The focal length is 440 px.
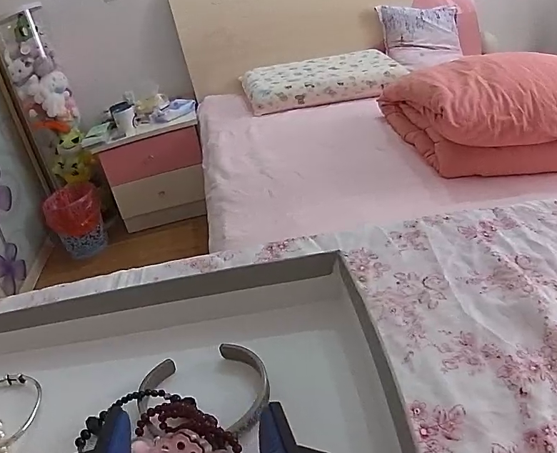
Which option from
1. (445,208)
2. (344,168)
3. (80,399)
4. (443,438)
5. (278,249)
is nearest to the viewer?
(443,438)

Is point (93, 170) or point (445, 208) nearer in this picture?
point (445, 208)

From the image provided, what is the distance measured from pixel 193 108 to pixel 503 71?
129.1 centimetres

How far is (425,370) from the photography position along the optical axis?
0.685 feet

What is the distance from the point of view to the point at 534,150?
96.9cm

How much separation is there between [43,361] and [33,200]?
77.35 inches

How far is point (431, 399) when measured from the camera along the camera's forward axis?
0.193m

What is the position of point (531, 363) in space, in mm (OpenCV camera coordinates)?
(138, 64, 199)

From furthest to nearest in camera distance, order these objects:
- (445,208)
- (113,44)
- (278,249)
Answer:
(113,44)
(445,208)
(278,249)

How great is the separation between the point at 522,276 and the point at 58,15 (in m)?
2.149

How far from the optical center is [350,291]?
230 mm

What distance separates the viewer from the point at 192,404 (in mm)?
190

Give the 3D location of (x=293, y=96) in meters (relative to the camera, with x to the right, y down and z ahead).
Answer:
(0.070, -0.492, 1.619)

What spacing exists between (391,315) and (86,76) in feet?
6.795

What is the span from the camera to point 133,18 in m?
1.827

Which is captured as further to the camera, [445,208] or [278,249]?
[445,208]

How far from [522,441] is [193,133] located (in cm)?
174.7

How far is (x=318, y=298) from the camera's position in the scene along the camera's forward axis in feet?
0.828

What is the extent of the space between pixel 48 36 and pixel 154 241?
1.116m

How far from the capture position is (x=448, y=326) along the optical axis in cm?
23.3

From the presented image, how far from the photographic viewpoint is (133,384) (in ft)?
0.721

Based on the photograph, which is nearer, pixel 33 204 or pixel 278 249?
pixel 278 249

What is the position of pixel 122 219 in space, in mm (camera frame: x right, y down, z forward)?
(-752, -46, 2056)
